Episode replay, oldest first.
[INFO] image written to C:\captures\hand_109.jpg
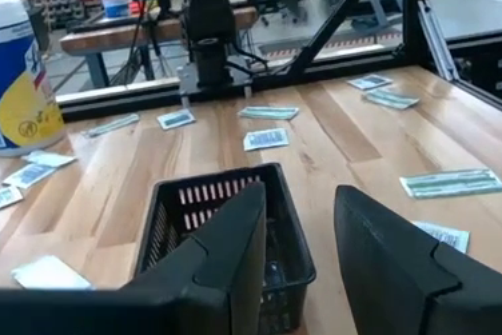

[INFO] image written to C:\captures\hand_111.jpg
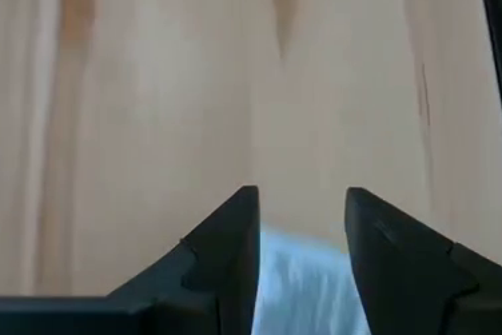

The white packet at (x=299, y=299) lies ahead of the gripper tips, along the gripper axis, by 46 mm.
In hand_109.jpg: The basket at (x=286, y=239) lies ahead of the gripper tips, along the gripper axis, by 188 mm.
